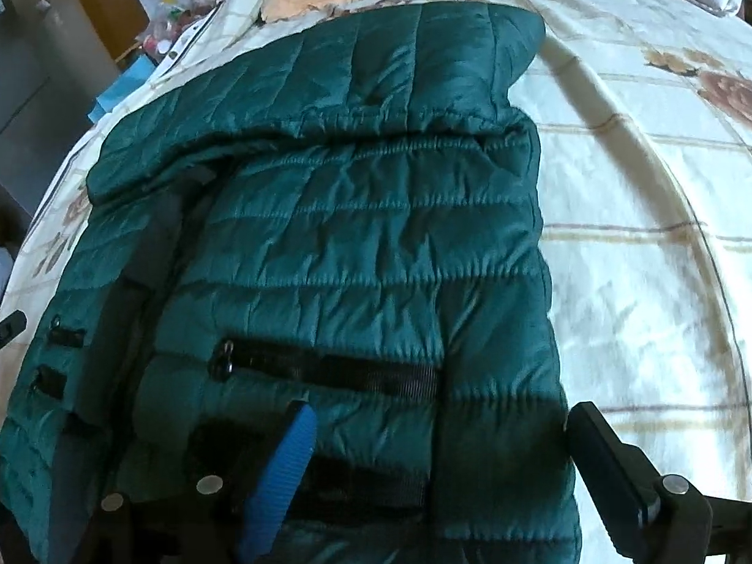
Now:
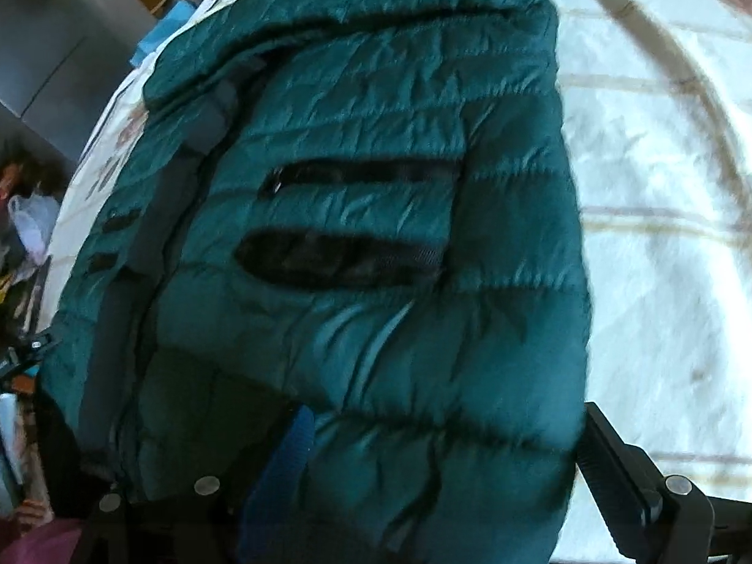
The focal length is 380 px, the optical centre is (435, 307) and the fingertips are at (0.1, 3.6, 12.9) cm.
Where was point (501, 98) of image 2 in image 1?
[483, 285]
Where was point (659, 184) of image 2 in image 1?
[649, 374]
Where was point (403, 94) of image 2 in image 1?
[367, 259]
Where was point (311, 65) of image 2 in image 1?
[262, 189]
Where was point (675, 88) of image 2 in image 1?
[664, 235]
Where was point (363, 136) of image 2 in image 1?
[324, 319]
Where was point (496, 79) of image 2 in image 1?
[478, 253]
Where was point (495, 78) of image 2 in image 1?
[476, 251]
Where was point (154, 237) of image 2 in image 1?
[100, 384]
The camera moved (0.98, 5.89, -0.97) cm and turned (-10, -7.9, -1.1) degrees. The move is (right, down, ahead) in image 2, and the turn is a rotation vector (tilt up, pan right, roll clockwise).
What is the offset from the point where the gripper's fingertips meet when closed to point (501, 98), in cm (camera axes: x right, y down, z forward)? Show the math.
Same point in image 1: (483, 285)
Lens distortion: too large to triangulate
Estimated depth ≈ 14.9 cm
Right of the camera ≈ 2.9 cm
Down from the camera ≈ -9.3 cm
Offset = (right, down, depth) - fingertips = (2.9, -9.3, 14.9) - (0.1, 3.6, 12.9) = (2.8, -12.9, 2.0) cm
Between the fingers? no
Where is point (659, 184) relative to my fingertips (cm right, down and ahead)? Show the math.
Same point in image 1: (649, 374)
Lens distortion: too large to triangulate
Estimated depth ≈ 13.8 cm
Right of the camera ≈ 9.8 cm
Down from the camera ≈ -5.3 cm
Offset = (right, down, depth) - fingertips = (9.8, -5.3, 13.8) - (0.1, 3.6, 12.9) = (9.7, -8.9, 0.9) cm
Between the fingers? no
